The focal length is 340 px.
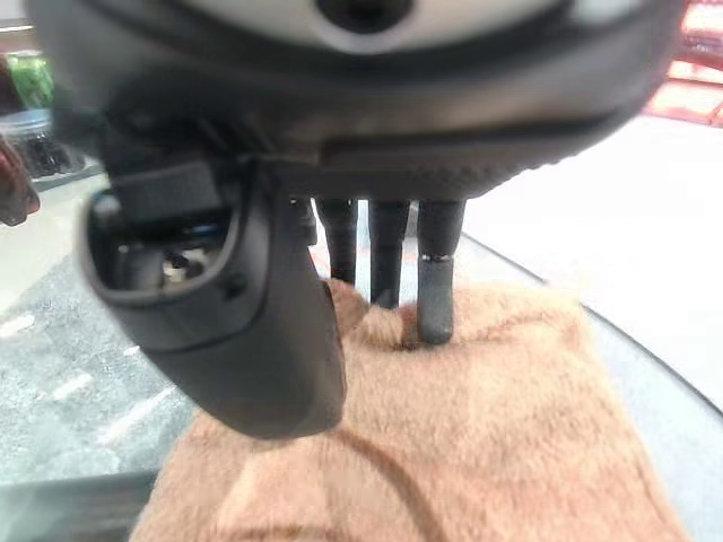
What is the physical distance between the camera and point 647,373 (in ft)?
0.56

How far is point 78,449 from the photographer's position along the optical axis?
0.504 ft

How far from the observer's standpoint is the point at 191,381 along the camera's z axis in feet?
0.21

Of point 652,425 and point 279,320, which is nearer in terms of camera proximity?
point 279,320

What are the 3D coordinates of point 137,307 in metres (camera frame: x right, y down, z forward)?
(-0.033, 0.004, 0.051)

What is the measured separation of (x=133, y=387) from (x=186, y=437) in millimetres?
77

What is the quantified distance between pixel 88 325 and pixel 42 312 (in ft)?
0.13

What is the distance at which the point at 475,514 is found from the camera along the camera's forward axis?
3.66 inches

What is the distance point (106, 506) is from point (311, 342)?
0.13 m

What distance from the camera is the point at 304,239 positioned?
7.3 cm

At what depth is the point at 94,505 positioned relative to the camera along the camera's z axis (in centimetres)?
13.4

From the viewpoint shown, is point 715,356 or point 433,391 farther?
point 715,356

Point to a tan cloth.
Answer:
[452, 453]

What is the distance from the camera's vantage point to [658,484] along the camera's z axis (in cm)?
10.4

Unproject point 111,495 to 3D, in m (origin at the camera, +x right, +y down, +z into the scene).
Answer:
(-0.099, 0.085, 0.137)

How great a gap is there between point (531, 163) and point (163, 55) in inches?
2.16

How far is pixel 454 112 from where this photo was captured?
47mm

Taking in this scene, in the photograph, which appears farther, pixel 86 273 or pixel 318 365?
pixel 318 365
